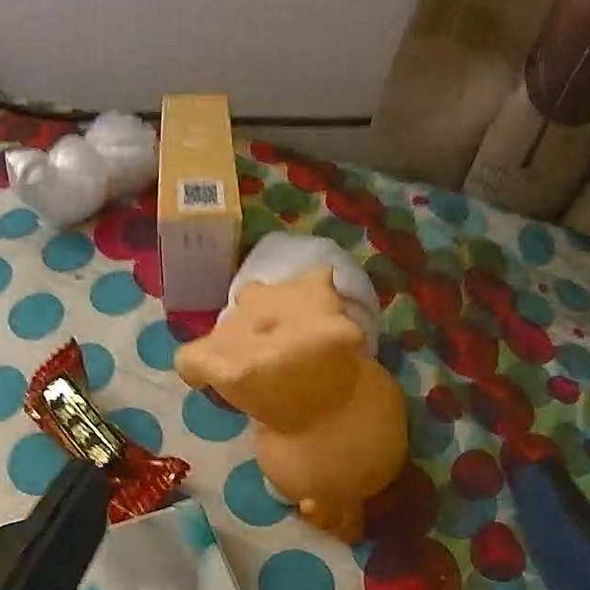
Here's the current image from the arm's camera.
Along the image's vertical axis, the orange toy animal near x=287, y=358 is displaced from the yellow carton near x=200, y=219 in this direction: down.
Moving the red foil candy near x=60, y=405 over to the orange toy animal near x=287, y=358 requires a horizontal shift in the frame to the right.
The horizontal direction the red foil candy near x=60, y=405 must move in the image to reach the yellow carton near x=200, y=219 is right.
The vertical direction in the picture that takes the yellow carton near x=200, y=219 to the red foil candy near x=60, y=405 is down.
